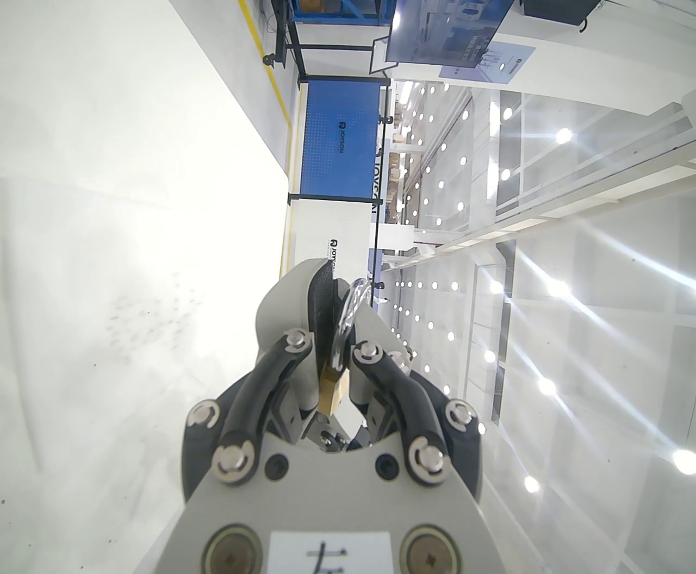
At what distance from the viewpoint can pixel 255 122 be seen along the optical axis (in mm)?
1936

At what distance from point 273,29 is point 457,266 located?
5.547 meters

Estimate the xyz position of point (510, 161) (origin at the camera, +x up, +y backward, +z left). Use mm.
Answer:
(2279, -4546, -3107)

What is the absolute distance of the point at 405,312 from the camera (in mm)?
7346

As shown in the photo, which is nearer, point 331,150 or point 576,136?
point 331,150

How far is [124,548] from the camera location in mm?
239

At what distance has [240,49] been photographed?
1.569 m

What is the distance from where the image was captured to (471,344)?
5454 millimetres

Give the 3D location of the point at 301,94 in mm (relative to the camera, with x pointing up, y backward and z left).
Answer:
(2205, -2894, 420)

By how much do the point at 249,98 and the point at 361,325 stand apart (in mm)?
2259

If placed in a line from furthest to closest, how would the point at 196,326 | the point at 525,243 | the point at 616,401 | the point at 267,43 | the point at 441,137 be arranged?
the point at 441,137 > the point at 525,243 > the point at 616,401 > the point at 267,43 > the point at 196,326

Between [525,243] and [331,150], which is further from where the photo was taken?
[525,243]

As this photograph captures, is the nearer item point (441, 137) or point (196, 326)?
point (196, 326)

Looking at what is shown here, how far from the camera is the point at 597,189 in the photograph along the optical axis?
10.505ft

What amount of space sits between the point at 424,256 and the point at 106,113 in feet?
22.820

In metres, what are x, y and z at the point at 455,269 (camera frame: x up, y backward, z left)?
(0.416, -6.147, -2.785)

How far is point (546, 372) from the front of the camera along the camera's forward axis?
3.953 meters

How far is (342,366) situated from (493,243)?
237.81 inches

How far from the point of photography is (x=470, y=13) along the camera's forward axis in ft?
5.018

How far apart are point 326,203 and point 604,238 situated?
3863 millimetres

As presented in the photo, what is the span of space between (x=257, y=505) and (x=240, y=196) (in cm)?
43.8

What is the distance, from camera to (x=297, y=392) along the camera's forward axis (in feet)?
0.302

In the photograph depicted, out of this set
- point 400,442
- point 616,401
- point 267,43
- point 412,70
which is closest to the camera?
point 400,442
